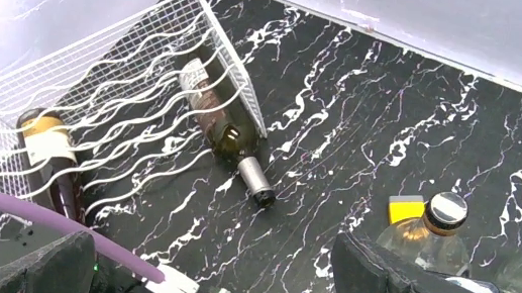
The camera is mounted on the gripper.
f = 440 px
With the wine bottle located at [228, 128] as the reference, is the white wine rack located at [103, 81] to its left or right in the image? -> left
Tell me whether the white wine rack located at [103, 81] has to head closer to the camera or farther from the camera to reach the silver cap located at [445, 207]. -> closer
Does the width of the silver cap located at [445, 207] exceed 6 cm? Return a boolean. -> false
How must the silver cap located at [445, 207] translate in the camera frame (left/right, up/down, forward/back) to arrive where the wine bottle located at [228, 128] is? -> 16.4 cm to the left, 9.9 cm up and 30.3 cm forward
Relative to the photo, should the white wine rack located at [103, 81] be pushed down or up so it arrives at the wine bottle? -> down
